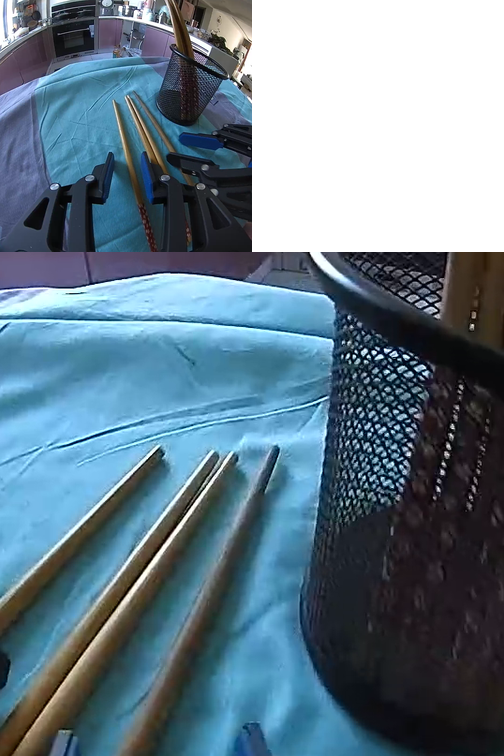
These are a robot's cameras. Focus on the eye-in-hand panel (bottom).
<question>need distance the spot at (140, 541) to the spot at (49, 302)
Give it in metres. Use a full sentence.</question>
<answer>In the real scene, the spot at (140, 541) and the spot at (49, 302) are separated by 0.178 metres, point to point.</answer>
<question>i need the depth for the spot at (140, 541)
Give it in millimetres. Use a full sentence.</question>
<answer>The spot at (140, 541) has a depth from the camera of 168 millimetres.</answer>
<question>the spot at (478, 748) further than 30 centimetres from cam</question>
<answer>No.</answer>
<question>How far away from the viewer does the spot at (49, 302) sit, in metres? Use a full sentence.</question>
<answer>The distance from the camera to the spot at (49, 302) is 0.279 metres.</answer>
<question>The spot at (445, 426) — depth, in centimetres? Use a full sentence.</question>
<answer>Relative to the camera, the spot at (445, 426) sits at a depth of 8.2 centimetres.</answer>
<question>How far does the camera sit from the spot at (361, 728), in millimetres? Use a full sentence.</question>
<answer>The z-distance from the camera to the spot at (361, 728) is 127 millimetres.</answer>
